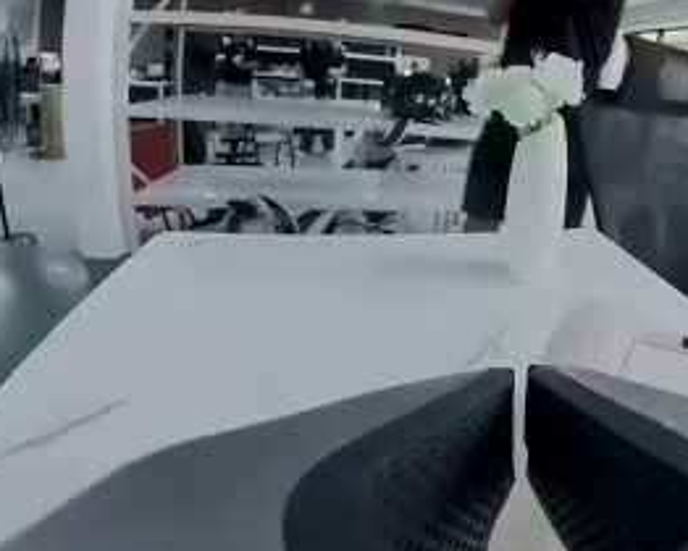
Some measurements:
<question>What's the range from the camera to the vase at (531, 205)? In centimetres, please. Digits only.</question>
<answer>40</answer>
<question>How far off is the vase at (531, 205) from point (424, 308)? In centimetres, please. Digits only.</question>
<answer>16</answer>
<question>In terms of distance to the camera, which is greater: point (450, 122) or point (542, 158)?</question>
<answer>point (450, 122)</answer>
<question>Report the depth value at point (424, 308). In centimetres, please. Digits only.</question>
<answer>42</answer>
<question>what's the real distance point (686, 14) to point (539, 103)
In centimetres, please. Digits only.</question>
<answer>515</answer>
